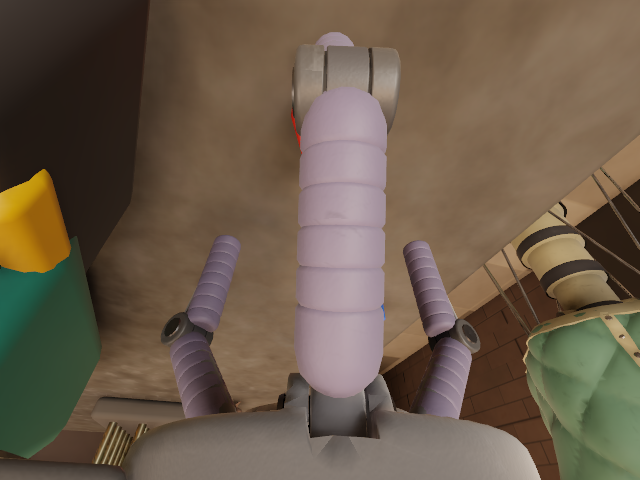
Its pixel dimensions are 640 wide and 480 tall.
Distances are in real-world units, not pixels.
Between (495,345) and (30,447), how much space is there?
221.9 centimetres

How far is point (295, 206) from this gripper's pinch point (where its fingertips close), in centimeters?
12.3

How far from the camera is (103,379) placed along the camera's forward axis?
0.612 metres

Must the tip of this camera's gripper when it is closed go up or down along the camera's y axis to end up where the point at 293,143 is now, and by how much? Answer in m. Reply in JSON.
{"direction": "up", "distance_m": 0.053}

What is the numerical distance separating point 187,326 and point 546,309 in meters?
2.035

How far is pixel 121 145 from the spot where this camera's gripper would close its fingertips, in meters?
0.103

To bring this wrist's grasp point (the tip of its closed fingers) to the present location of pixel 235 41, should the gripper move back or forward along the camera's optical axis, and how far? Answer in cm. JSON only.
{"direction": "forward", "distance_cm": 3.0}

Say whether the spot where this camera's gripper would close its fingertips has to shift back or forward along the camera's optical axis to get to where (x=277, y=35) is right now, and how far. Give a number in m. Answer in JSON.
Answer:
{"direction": "forward", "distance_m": 0.028}

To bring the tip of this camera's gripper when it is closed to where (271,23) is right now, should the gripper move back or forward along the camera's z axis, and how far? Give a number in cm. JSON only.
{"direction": "forward", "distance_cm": 2.4}

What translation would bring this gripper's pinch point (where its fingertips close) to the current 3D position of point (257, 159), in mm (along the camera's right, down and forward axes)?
(-50, -44, 85)

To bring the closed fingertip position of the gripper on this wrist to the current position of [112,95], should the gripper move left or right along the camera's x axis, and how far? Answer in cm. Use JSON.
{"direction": "left", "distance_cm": 8.0}

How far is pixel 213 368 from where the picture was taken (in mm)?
98

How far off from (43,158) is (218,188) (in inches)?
6.10

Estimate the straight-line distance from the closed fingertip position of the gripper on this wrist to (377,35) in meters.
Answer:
0.105

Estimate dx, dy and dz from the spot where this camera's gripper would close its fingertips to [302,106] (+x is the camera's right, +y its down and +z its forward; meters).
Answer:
(-0.005, -0.003, -0.087)

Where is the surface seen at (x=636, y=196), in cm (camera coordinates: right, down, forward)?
(138.1, -19.0, 123.0)

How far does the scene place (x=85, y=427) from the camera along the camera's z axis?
1021mm

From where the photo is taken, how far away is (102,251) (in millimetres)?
296

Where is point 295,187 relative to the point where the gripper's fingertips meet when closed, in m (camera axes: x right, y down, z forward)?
(-0.023, -0.026, 0.104)

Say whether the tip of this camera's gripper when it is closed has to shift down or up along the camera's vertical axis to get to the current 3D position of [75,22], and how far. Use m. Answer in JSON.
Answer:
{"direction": "up", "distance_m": 0.040}
